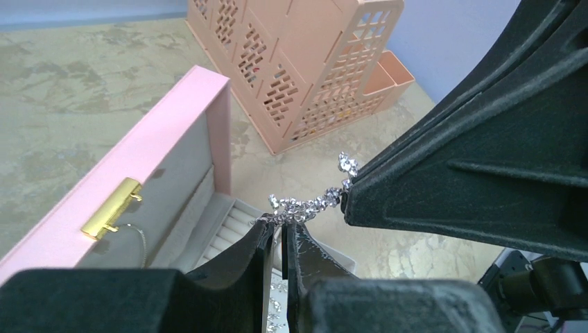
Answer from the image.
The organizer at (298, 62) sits 268 millimeters from the gripper's fingertips.
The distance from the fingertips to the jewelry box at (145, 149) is 85 millimeters.
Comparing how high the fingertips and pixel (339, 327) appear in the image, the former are higher.
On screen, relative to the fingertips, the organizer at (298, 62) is higher.
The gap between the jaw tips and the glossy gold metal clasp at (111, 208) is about 80 millimeters.
